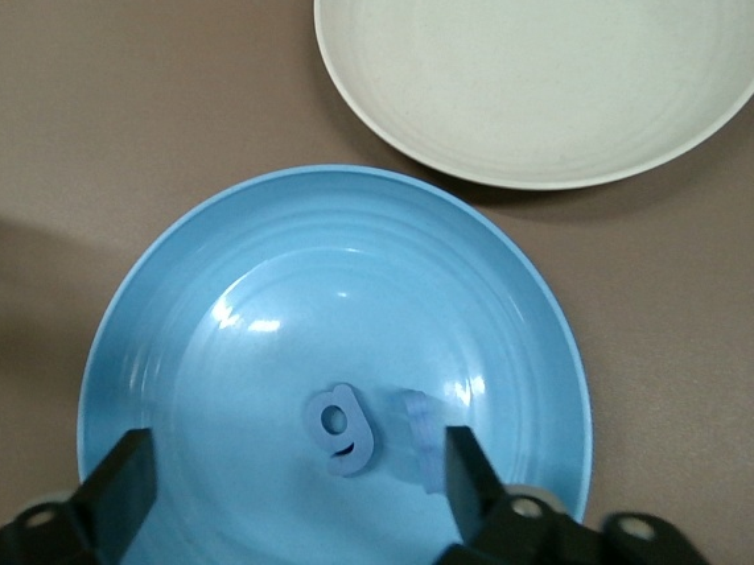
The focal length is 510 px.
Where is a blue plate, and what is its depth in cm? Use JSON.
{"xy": [312, 280], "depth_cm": 23.0}
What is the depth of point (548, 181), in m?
0.204
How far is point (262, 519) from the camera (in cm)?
20.7
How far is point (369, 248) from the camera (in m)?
0.228
